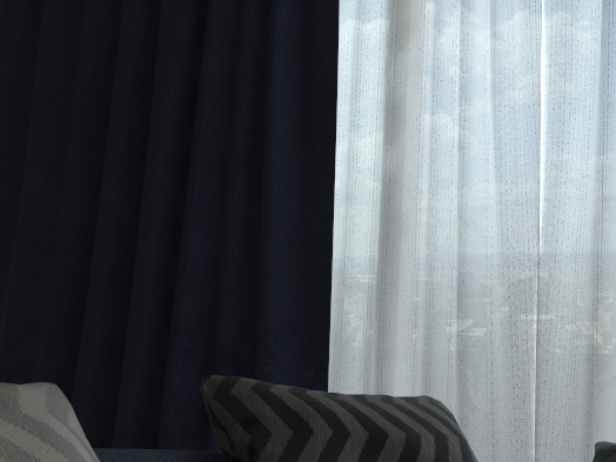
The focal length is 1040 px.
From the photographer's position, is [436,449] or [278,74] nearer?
[436,449]

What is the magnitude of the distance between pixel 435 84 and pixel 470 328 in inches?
28.5

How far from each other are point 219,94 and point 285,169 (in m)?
0.38

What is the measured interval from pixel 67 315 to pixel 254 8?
1.20 m

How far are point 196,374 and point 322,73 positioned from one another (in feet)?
3.30

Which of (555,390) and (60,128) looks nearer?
(555,390)

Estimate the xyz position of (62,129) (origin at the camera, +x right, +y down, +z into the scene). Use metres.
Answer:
(-0.88, -0.36, 3.70)

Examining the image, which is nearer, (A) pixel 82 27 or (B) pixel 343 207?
(B) pixel 343 207

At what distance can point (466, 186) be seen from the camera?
9.52 ft

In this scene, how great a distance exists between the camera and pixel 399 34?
3.11m

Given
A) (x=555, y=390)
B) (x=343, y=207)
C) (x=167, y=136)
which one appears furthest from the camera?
(x=167, y=136)

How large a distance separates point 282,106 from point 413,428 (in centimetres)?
146

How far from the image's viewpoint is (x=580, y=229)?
9.20 ft

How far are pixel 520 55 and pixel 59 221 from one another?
5.47ft

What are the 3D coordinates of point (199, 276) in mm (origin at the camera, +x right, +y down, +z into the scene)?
(-342, 144, 3249)

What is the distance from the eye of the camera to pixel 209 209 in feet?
10.8

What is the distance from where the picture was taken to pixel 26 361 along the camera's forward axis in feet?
11.7

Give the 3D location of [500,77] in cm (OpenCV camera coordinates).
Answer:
(54, -43, 294)

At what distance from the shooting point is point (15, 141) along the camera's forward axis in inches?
150

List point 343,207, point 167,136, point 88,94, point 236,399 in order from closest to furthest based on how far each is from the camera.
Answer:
point 236,399 → point 343,207 → point 167,136 → point 88,94

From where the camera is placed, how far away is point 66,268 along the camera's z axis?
138 inches

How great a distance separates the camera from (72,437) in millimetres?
1273

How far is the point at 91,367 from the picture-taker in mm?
3361
